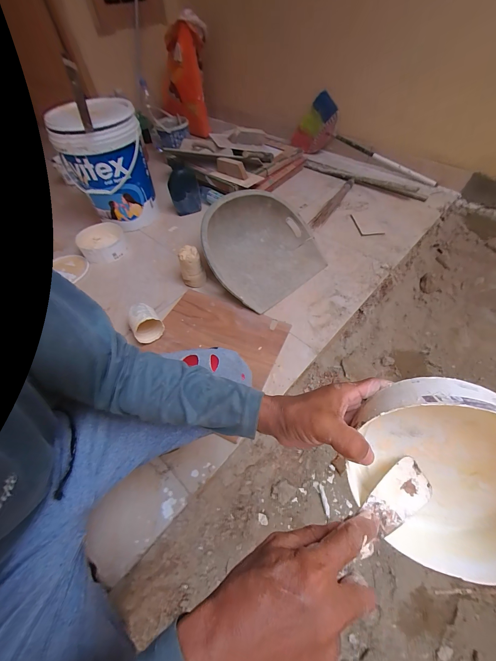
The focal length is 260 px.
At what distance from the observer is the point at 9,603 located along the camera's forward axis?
0.306 metres

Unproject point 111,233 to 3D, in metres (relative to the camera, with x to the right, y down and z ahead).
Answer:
(-0.599, -0.426, 1.149)

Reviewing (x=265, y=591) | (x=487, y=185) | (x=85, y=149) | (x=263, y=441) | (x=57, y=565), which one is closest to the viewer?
(x=265, y=591)

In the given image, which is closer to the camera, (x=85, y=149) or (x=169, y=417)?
(x=169, y=417)

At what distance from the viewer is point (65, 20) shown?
1699 mm

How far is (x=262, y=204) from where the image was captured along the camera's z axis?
1.023 metres

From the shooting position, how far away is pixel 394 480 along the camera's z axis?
0.918 feet

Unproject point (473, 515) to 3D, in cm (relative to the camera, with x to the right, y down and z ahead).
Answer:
(23.8, 19.5, 27.7)

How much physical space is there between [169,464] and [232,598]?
481mm

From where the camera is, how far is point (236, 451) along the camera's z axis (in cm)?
63.8

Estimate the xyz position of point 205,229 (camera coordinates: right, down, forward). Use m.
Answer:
(-0.144, -0.338, 0.870)

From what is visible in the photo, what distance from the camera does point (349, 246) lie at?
107.3 cm

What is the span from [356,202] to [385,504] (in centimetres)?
129.8

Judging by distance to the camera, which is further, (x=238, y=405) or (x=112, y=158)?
(x=112, y=158)

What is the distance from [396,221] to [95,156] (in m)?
1.212

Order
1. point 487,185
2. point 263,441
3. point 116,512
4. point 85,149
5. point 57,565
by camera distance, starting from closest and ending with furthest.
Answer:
1. point 57,565
2. point 116,512
3. point 263,441
4. point 85,149
5. point 487,185

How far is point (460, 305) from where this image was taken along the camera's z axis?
1.106 metres

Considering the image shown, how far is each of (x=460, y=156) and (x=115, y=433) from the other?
1.870 metres

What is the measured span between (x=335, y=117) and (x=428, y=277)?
1.074 m

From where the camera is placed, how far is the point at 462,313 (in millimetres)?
1079

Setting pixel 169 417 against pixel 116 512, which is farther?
pixel 116 512

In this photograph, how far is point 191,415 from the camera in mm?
326

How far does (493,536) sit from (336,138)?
69.08 inches
